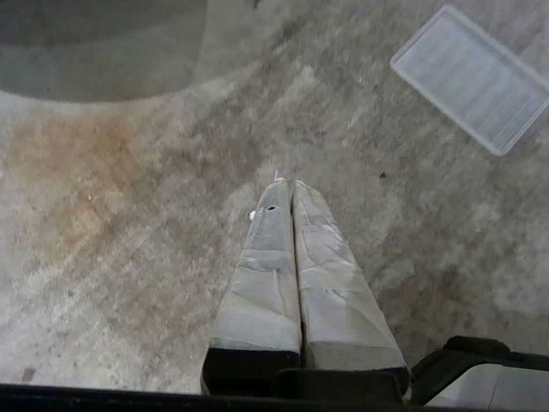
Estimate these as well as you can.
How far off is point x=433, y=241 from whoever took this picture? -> Around 0.653 metres
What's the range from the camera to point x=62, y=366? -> Around 0.565 metres
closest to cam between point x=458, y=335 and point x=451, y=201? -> Point x=458, y=335
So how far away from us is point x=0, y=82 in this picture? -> Around 0.656 metres
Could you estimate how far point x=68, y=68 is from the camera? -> Around 0.671 metres
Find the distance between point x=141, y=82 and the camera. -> Around 0.675 metres
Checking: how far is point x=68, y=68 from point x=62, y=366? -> Around 0.527 metres
